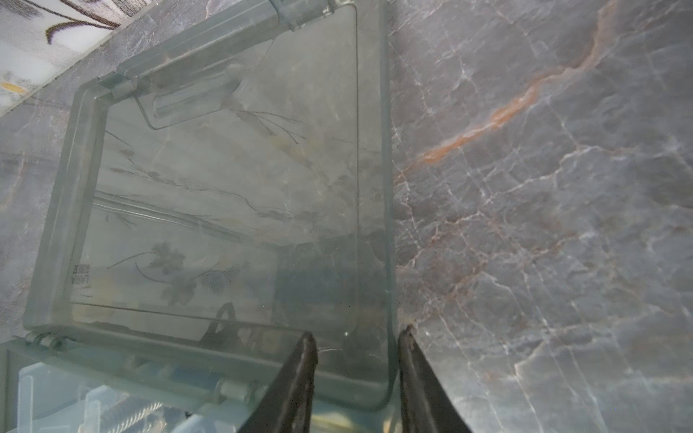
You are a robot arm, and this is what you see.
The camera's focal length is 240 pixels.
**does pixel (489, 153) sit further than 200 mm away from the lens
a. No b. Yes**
a. No

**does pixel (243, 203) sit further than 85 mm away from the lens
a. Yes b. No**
a. Yes

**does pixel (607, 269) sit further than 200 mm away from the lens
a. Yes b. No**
b. No

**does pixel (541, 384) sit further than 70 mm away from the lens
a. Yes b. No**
a. Yes

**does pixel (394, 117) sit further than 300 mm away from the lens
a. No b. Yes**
a. No

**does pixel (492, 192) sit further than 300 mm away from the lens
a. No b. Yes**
a. No

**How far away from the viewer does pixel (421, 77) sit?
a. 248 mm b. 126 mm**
b. 126 mm

